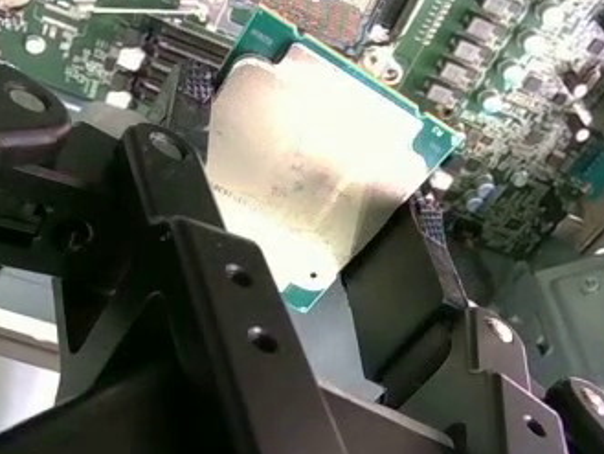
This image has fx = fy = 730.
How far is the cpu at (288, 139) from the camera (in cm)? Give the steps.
Physical span ≈ 4.5 cm
Edges: (223, 79), (381, 225)
Span in the image = √((381 - 223)² + (225 - 79)²) = 215 px
Distance from the camera = focal length · physical span / span in the image = 730 · 4.5 / 215 = 15.3 cm
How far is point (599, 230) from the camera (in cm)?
33.1
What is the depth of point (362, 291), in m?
0.162
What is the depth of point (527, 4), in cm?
29.1
